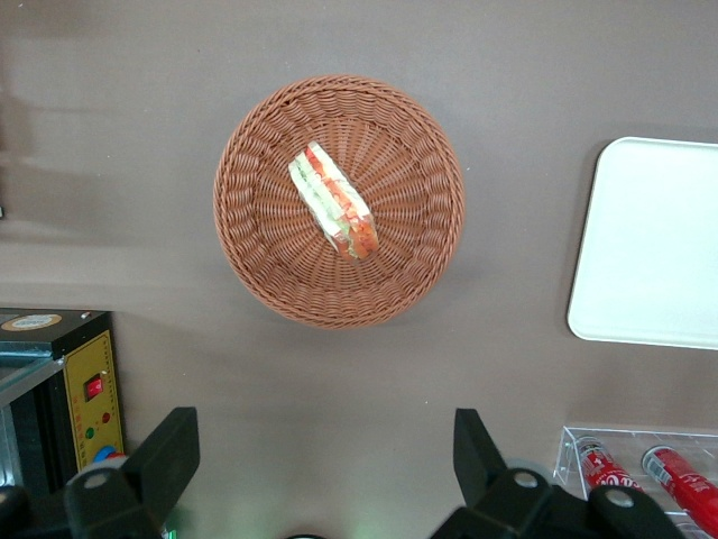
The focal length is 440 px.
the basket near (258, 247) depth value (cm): 55.4
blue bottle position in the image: no blue bottle in view
